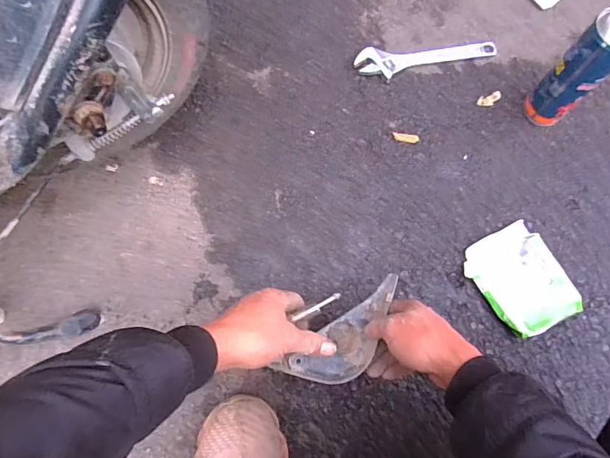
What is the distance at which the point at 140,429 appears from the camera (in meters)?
0.309

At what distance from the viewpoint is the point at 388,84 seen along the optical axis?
69.6cm

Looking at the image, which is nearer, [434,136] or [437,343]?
[437,343]

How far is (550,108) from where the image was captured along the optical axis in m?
0.624

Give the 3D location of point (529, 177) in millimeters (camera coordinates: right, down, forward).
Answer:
(361, -82, 655)

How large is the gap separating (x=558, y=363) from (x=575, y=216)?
226 mm

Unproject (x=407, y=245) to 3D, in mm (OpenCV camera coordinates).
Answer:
(158, 25, 638)

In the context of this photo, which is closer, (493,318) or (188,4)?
(188,4)

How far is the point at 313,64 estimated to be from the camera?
0.715 m

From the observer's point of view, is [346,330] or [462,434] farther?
[346,330]

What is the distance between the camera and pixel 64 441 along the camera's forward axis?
0.260 metres

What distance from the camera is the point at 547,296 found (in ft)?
1.939

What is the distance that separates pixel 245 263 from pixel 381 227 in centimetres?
21.1

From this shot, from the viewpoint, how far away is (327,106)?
2.281ft

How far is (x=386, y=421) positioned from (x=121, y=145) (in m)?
0.511

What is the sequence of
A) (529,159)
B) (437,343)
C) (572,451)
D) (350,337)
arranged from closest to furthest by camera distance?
(572,451) → (437,343) → (350,337) → (529,159)

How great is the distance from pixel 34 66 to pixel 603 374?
2.488ft

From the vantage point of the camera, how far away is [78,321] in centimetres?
60.8

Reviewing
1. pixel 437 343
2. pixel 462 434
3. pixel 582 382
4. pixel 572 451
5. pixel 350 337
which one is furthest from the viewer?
pixel 582 382

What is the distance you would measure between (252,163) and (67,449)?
0.478 metres

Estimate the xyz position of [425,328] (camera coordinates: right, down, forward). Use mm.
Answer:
(123, 100, 424)

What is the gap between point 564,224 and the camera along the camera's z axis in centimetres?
63.5

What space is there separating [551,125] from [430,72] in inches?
8.62
